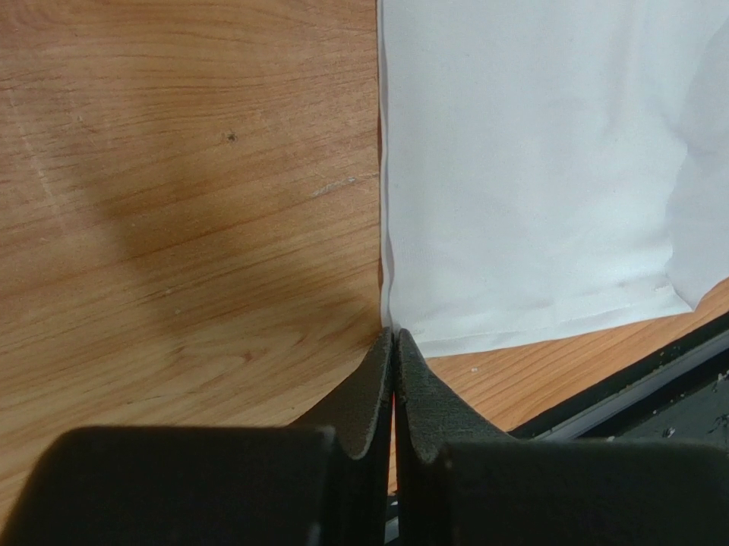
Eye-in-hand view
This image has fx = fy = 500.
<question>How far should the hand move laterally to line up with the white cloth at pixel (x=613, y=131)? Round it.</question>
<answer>right: 7cm</answer>
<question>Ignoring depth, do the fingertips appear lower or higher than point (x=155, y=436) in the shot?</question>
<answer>higher</answer>
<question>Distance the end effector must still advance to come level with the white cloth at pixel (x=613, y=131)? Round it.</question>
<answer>about 6cm</answer>
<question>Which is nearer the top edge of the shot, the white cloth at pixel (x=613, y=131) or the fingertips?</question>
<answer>the white cloth at pixel (x=613, y=131)</answer>
